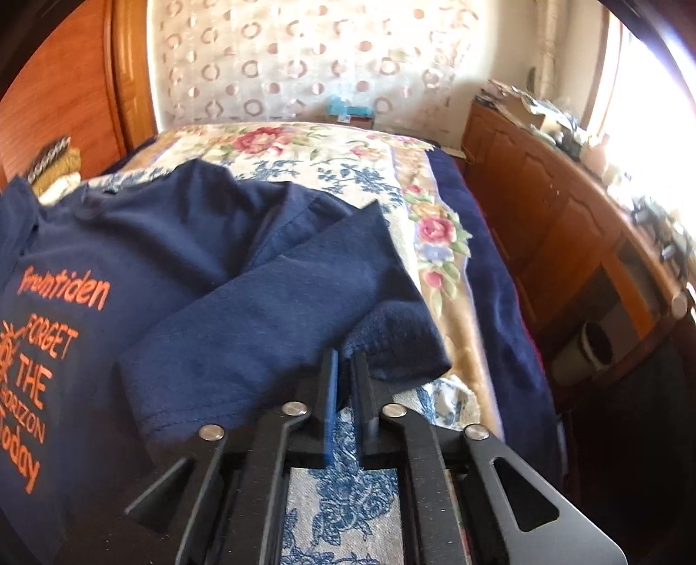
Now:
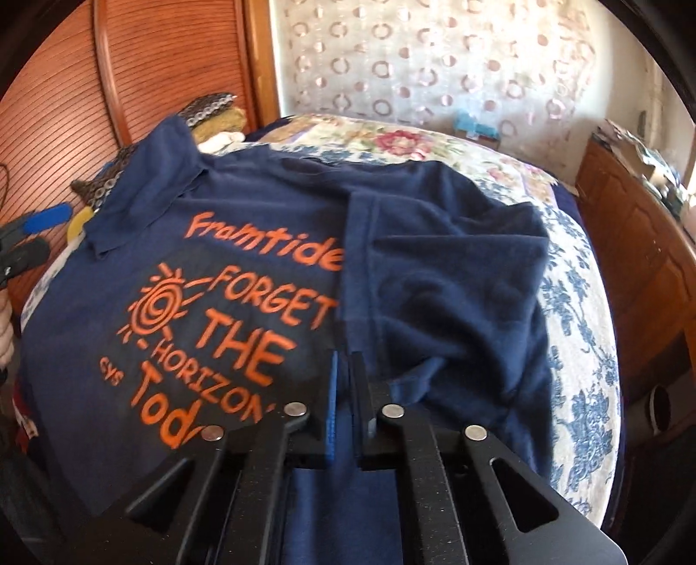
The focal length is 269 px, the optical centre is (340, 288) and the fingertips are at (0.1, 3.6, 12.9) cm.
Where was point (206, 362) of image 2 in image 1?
[20, 396]
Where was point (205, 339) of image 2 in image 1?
[19, 378]
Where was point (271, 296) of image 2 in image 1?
[47, 335]
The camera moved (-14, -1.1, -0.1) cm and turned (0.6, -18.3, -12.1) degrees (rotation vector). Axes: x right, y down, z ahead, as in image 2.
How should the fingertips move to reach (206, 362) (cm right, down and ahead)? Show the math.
Match in image 1: (20, 396)
Lens distortion: too large to triangulate
Estimated depth: about 14.4 cm
Right of the camera: about -8.2 cm
Down from the camera: about 4.5 cm
Offset = (right, down, depth) - fingertips = (-8.2, 4.5, 14.4) - (0.1, 3.6, 12.9) = (-8.3, 0.9, 1.5) cm
Would closing now pinch that exact spot? no
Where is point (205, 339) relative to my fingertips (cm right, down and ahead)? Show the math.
Match in image 1: (19, 378)
Lens distortion: too large to triangulate
Estimated depth: about 15.5 cm
Right of the camera: about -8.7 cm
Down from the camera: about 3.3 cm
Offset = (right, down, depth) - fingertips = (-8.7, 3.3, 15.5) - (0.1, 3.6, 12.9) = (-8.8, -0.3, 2.6) cm
Would closing now pinch that exact spot? no
